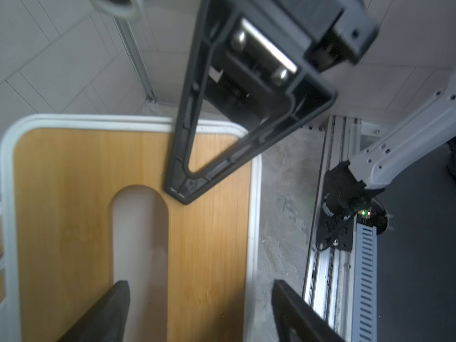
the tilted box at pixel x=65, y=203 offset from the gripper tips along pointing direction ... 2.0 centimetres.
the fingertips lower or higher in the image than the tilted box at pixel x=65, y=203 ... Lower.
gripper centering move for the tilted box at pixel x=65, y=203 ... Left: 6.8 centimetres, then up: 3.2 centimetres.
